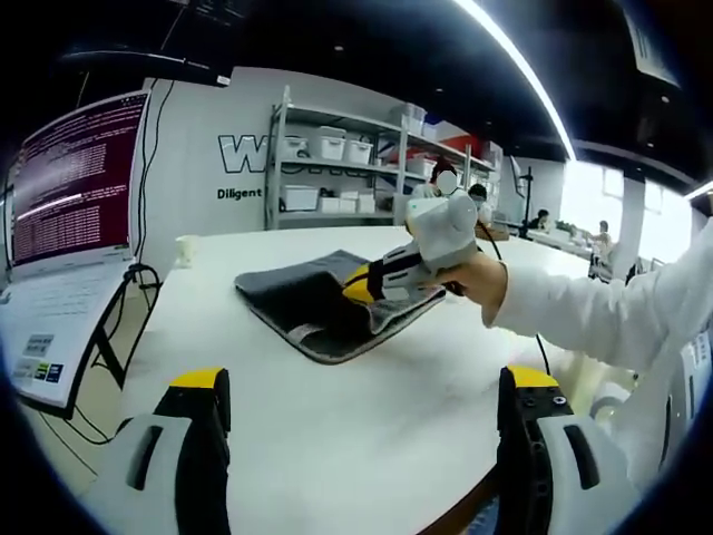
Need to know the nearer one: the surface at (418, 146) or the surface at (302, 124). surface at (302, 124)
Need to know the nearer one: the surface at (388, 201) or the surface at (326, 91). surface at (326, 91)
Need to know the nearer one: the surface at (187, 402) or the surface at (413, 67). surface at (187, 402)
Give the depth of the surface at (451, 123) relative to the camera. Report lengths in m. Just the number. 3.80
how far is the surface at (418, 146) from the surface at (388, 201) in real life
Report lengths in m. Just the number. 1.06
